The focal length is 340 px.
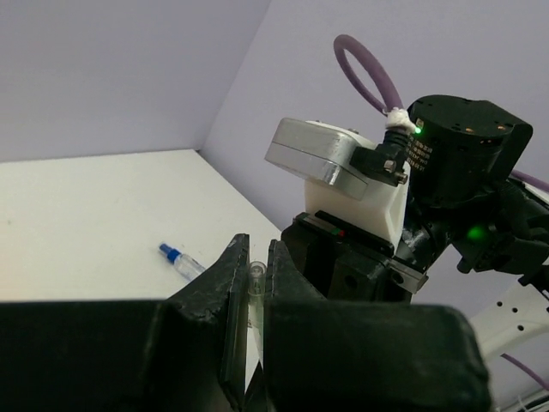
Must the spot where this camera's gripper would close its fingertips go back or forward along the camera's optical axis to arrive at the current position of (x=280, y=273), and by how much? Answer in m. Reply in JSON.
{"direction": "back", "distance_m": 0.048}

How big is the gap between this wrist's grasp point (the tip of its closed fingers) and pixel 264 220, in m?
0.691

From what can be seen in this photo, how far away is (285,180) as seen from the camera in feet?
2.965

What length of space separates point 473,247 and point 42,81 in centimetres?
66.3

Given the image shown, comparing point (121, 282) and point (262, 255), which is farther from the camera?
point (262, 255)

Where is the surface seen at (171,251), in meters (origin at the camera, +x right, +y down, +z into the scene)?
(-0.180, 0.074, 0.586)

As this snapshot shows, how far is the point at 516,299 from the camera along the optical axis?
430mm

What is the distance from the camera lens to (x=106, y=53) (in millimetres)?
601

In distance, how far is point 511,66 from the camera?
59.6 cm

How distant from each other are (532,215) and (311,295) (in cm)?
22.9

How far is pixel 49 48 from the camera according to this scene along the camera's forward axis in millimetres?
527

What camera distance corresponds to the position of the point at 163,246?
0.593m

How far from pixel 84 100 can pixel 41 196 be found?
0.207 metres

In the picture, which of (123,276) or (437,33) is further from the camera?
(437,33)

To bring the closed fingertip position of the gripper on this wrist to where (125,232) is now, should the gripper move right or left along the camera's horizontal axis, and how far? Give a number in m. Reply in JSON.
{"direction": "left", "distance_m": 0.253}

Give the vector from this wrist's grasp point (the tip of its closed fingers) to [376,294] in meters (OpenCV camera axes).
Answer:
(0.054, 0.024, 0.010)

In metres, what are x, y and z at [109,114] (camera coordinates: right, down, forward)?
(-0.344, -0.197, 0.697)

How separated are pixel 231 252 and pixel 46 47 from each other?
593 millimetres

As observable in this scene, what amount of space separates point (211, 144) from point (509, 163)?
892 millimetres

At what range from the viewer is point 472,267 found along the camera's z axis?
0.259 meters

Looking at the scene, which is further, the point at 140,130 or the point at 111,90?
the point at 140,130

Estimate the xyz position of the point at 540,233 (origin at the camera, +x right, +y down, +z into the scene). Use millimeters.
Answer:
(191, 18, 238)

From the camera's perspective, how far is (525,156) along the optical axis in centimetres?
60.9

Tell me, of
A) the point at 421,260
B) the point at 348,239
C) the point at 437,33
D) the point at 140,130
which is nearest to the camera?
the point at 348,239

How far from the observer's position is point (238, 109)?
93.9 centimetres

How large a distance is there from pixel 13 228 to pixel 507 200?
59.4 cm

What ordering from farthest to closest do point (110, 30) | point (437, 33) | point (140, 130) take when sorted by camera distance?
point (140, 130)
point (437, 33)
point (110, 30)
